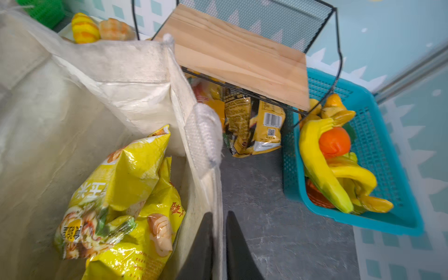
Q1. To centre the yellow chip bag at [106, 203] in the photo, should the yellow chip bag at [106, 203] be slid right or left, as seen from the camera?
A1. Right.

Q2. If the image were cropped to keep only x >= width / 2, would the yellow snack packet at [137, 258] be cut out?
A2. Yes.

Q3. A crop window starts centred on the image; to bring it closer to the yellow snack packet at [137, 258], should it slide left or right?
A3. Left.

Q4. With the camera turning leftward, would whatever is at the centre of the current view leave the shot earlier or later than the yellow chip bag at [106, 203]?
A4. Earlier.

